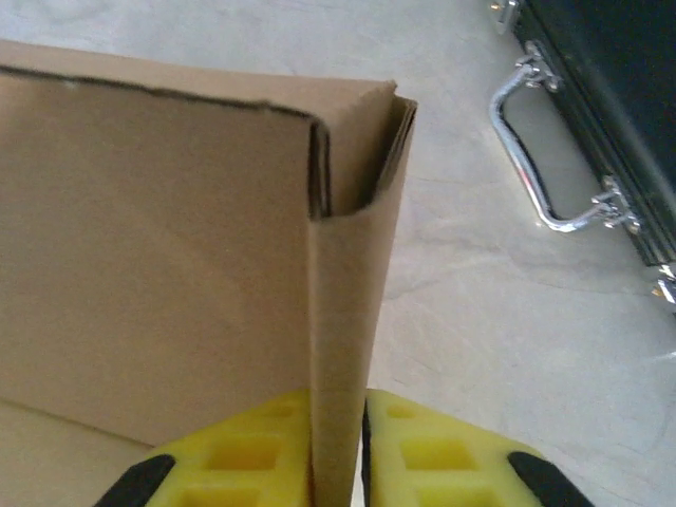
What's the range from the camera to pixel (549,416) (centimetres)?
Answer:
24.5 centimetres
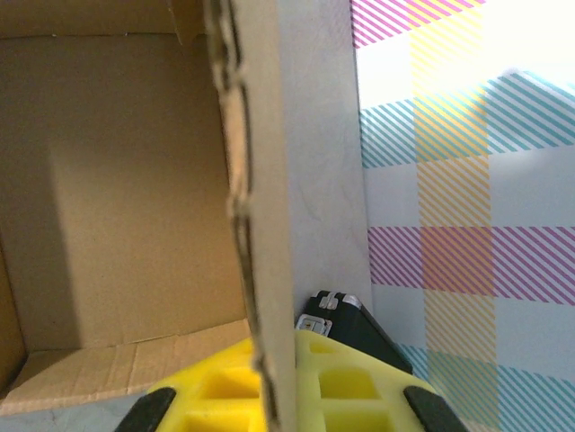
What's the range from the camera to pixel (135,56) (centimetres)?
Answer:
20.6 centimetres
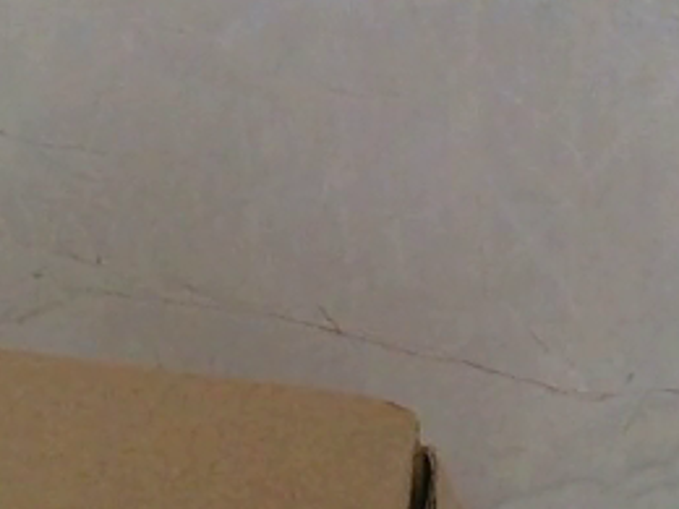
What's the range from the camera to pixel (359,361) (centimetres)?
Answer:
23.3 centimetres
